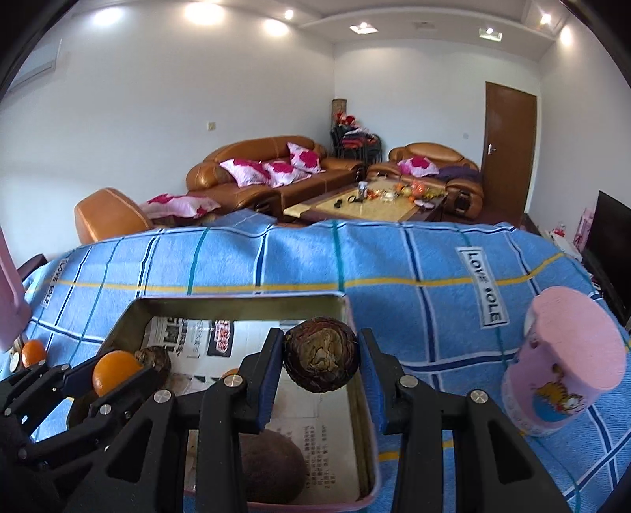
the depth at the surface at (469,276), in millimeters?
211 millimeters.
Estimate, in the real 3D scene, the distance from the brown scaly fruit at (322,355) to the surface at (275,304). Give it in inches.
4 inches.
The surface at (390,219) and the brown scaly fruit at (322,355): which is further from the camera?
The surface at (390,219).
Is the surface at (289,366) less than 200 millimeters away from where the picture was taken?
Yep.
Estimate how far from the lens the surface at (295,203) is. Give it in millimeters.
2138 millimeters.
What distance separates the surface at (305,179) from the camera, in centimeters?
238 centimeters.
